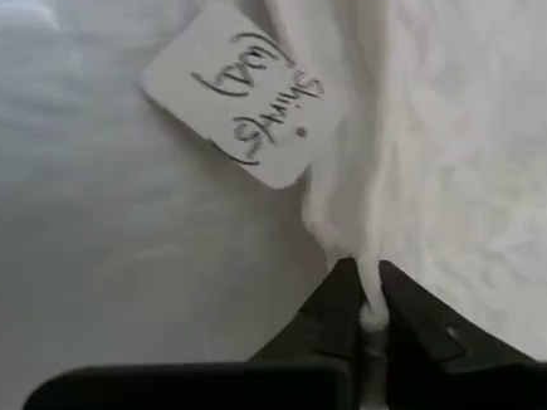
How big is the handwritten paper tag @ x=243, y=93 along its longest side? Report lengths in cm.
I make the handwritten paper tag @ x=243, y=93 about 5.8 cm.

distance camera the handwritten paper tag @ x=243, y=93
Report lengths in cm.
It's 12.6 cm away.

